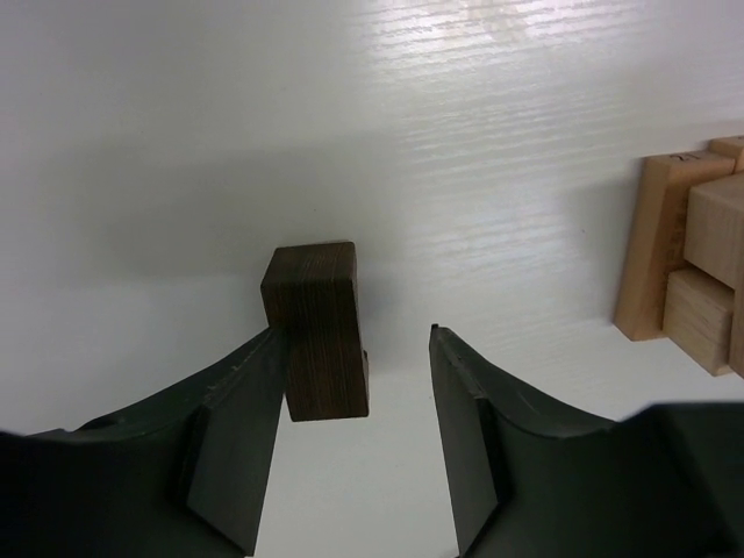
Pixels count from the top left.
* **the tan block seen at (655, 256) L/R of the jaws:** right
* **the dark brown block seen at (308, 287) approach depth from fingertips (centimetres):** 0.7
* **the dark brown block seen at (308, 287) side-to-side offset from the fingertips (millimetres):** left 14
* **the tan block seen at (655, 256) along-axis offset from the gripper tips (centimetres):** 3.4
